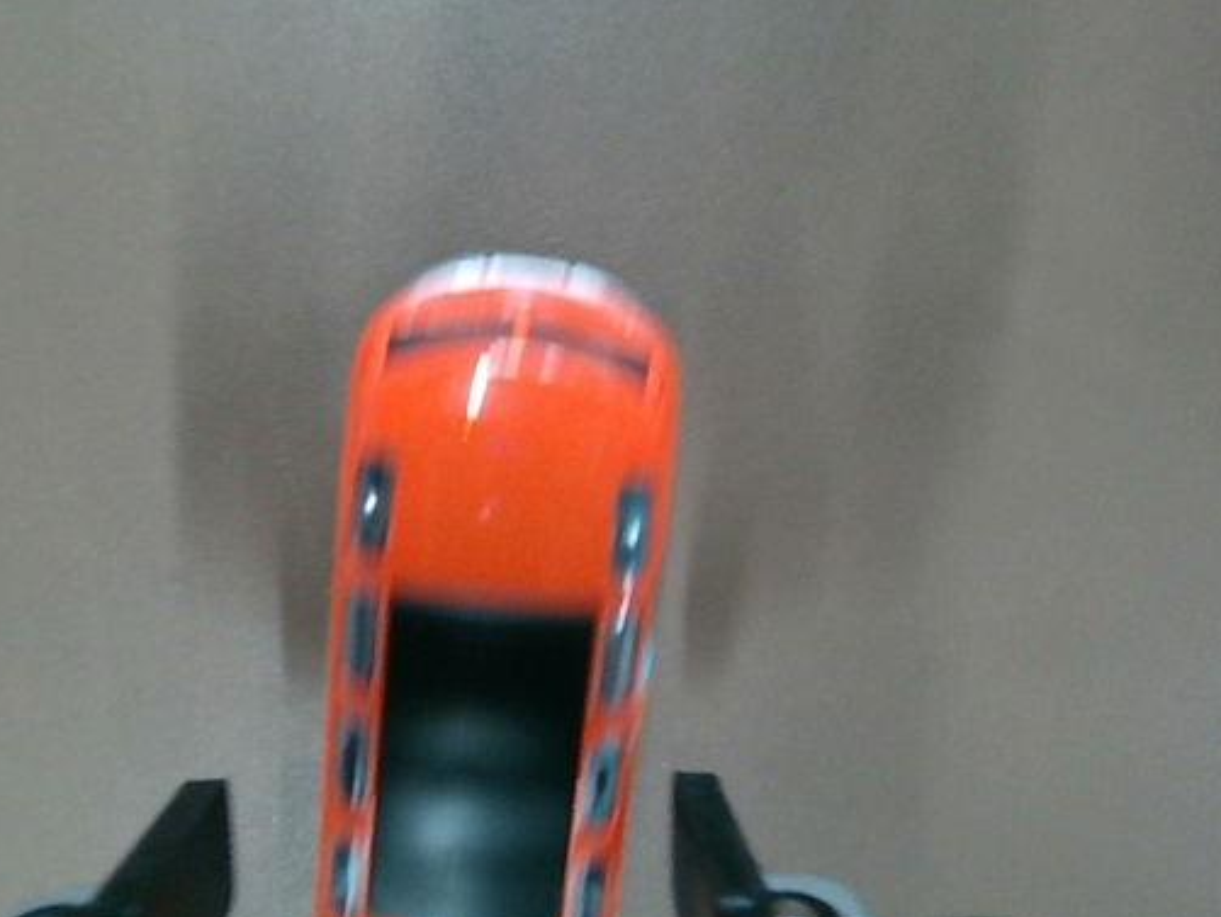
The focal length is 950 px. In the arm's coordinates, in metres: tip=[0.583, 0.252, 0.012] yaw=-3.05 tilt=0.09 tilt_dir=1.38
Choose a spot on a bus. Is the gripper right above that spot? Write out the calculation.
Bus: at (494, 689)
Going straight down, the gripper lands at: (454, 812)
Error right in the image ≈ 0.009 m
Error up in the image ≈ 0.031 m
Image right, in the arm's axes = (cos(yaw), sin(yaw)) = (cos(-3.05), sin(-3.05)) = (-0.996, -0.091)
Image up, in the arm's axes = (-sin(yaw), cos(yaw)) = (0.091, -0.996)
Move = error right × image right + error up × image up = 0.009 × (-0.996, -0.091) + 0.031 × (0.091, -0.996) = (-0.006, -0.032) m
Goal = tip + move = (0.583, 0.252) + (-0.006, -0.032) = (0.577, 0.220) m
Length of the move = √((-0.006)² + (-0.032)²) = 0.033 m
Lined up (within 0.02 m)? 0.033 ≥ 0.02, so no
